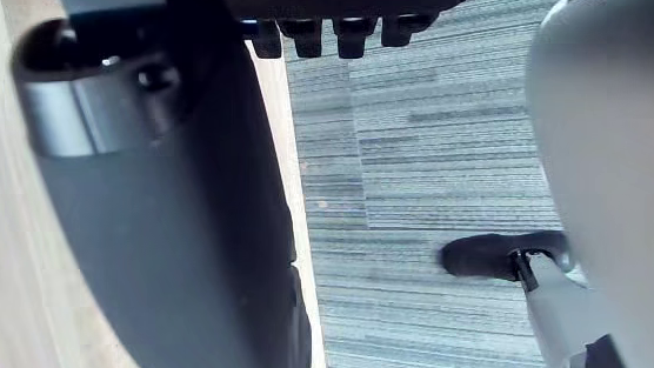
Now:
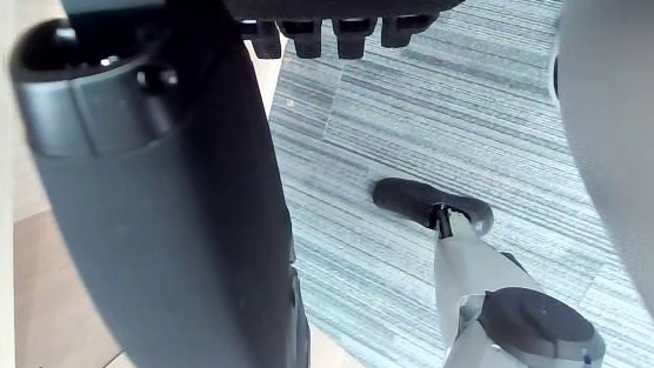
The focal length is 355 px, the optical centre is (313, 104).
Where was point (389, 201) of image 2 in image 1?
[464, 266]
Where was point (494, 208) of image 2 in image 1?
[568, 234]
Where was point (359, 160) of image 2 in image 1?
[413, 235]
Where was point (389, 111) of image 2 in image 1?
[422, 176]
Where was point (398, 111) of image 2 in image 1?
[430, 173]
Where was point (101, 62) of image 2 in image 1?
on the gripper
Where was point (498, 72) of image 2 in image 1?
[507, 103]
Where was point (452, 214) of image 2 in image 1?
[531, 258]
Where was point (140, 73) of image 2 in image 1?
on the gripper
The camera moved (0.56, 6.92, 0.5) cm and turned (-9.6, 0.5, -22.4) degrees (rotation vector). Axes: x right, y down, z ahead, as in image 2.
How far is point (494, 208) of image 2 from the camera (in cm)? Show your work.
Match in image 1: (568, 234)
Lens distortion: small
Without the rotation = (568, 234) rotated by (9.6, -0.5, 22.4) degrees = (494, 250)
Disparity in y = 250 - 208 = 42 px
Pixels from centre = 250 - 104 = 146 px
Depth = (focal length * move down - pixels from centre * move ahead) / disparity = (355 * 6.92 - 146 * 0.5) / 42 = (2456.6 - 73) / 42 = 2383.6 / 42 = 56.8 cm
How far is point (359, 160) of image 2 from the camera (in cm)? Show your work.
Match in image 1: (413, 235)
Lens distortion: small
Without the rotation = (413, 235) rotated by (9.6, -0.5, 22.4) degrees = (361, 198)
Disparity in y = 198 - 160 = 38 px
Pixels from centre = 198 - 104 = 94 px
Depth = (focal length * move down - pixels from centre * move ahead) / disparity = (355 * 6.92 - 94 * 0.5) / 38 = (2456.6 - 47) / 38 = 2409.6 / 38 = 63.4 cm
